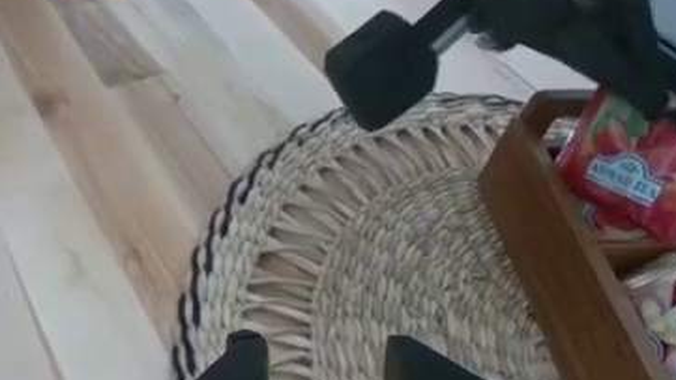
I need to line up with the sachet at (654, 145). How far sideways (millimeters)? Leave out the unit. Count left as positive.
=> -156
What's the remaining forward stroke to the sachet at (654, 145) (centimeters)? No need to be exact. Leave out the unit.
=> 17
